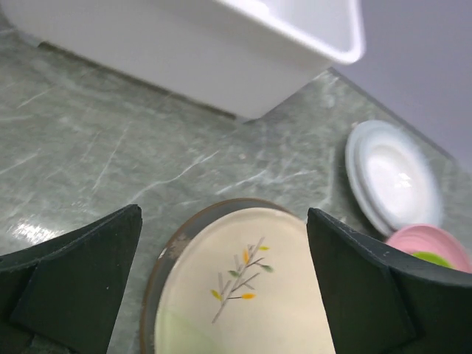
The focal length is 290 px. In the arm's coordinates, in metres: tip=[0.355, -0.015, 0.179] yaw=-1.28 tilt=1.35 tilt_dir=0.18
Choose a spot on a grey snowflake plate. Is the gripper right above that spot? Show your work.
Grey snowflake plate: pixel (209, 215)
Spot straight below the gripper: (163, 252)
Error right in the picture ≈ 0.037 m
Error up in the picture ≈ 0.037 m
Picture right, in the arm's axes = (cos(yaw), sin(yaw)) = (cos(-1.28), sin(-1.28)) = (0.287, -0.958)
Picture up, in the arm's axes = (-sin(yaw), cos(yaw)) = (0.958, 0.287)
Move = error right × picture right + error up × picture up = 0.037 × (0.287, -0.958) + 0.037 × (0.958, 0.287) = (0.046, -0.025) m
Goal = tip + move = (0.355, -0.015) + (0.046, -0.025) = (0.401, -0.040) m
Length of the move = √(0.046² + (-0.025)²) = 0.052 m
Lined up (within 0.02 m)? 0.052 ≥ 0.02, so no
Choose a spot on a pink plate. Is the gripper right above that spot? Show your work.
Pink plate: pixel (422, 237)
Spot straight below the gripper: (163, 252)
Error right in the picture ≈ 0.346 m
Error up in the picture ≈ 0.051 m
Picture right, in the arm's axes = (cos(yaw), sin(yaw)) = (cos(-1.28), sin(-1.28)) = (0.287, -0.958)
Picture up, in the arm's axes = (-sin(yaw), cos(yaw)) = (0.958, 0.287)
Move = error right × picture right + error up × picture up = 0.346 × (0.287, -0.958) + 0.051 × (0.958, 0.287) = (0.148, -0.317) m
Goal = tip + move = (0.355, -0.015) + (0.148, -0.317) = (0.503, -0.332) m
Length of the move = √(0.148² + (-0.317)²) = 0.350 m
Lined up (within 0.02 m)? 0.350 ≥ 0.02, so no
